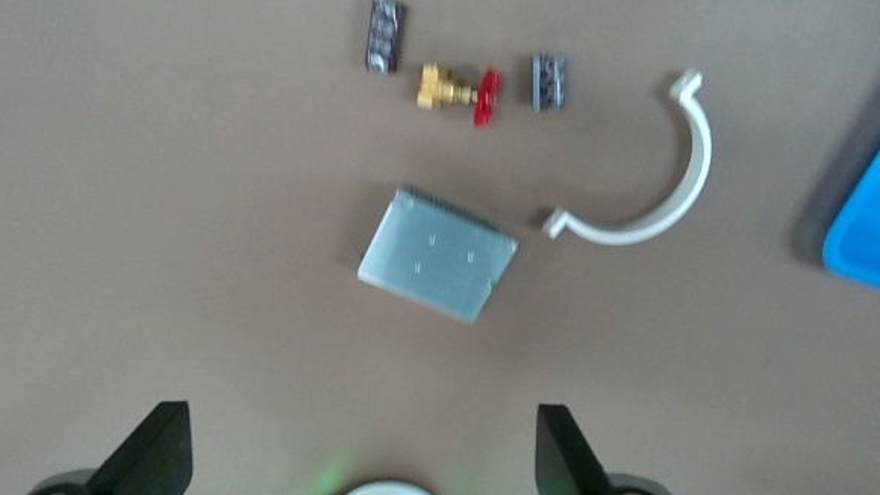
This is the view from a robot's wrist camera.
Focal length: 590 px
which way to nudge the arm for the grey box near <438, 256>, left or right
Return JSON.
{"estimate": "right"}
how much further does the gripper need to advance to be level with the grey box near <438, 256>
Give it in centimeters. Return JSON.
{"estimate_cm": 41}
